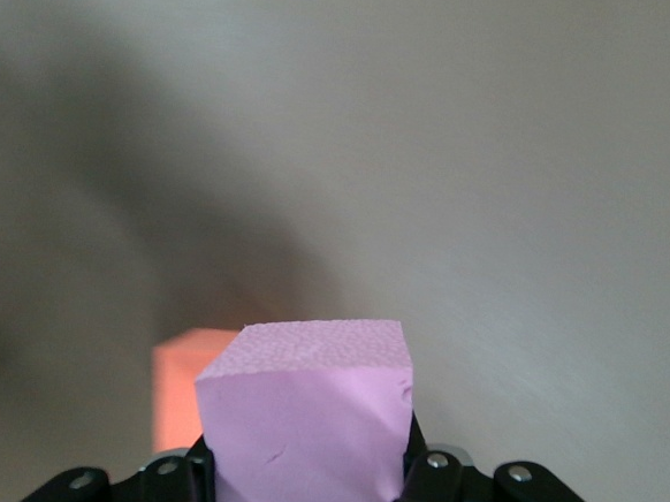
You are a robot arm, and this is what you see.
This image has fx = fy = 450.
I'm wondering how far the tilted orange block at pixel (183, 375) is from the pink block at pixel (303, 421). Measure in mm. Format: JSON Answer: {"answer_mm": 134}
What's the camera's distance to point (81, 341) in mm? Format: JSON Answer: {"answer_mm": 291}
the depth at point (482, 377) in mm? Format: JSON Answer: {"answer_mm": 282}
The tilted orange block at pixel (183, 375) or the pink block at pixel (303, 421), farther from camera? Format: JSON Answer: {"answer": "tilted orange block"}
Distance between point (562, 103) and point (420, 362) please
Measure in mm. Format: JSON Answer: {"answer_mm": 189}
